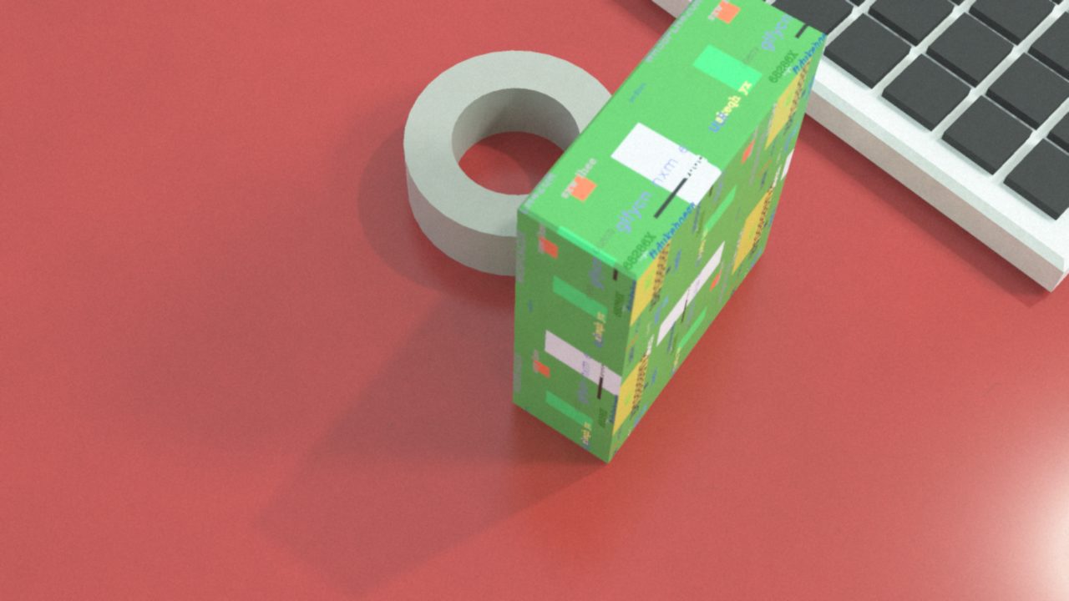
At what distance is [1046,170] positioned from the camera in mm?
389

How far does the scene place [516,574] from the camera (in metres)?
0.354

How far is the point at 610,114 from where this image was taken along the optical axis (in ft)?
1.008

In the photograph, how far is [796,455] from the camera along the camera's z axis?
0.369 meters

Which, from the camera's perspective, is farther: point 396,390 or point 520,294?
point 396,390

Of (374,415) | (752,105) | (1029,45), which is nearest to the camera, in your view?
(752,105)

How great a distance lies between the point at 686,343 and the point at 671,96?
0.079 metres

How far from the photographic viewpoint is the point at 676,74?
1.024 ft

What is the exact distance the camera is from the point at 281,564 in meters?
0.354

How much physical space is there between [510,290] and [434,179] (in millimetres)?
33

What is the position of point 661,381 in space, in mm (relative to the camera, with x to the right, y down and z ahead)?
(30, 19, 368)

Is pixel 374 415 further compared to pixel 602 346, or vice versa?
pixel 374 415

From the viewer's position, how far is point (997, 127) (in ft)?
1.296

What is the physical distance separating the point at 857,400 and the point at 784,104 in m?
0.090

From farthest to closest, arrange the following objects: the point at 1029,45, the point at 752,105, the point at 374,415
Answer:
the point at 1029,45, the point at 374,415, the point at 752,105

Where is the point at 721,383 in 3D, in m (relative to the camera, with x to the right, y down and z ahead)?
(0.045, 0.020, 0.378)

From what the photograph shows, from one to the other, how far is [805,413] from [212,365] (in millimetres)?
143

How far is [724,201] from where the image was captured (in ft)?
1.048

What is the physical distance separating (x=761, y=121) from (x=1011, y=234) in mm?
108

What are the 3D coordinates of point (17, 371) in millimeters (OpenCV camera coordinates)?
(-124, 17, 375)

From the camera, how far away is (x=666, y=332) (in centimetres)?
34.1

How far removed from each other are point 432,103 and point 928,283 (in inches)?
5.20
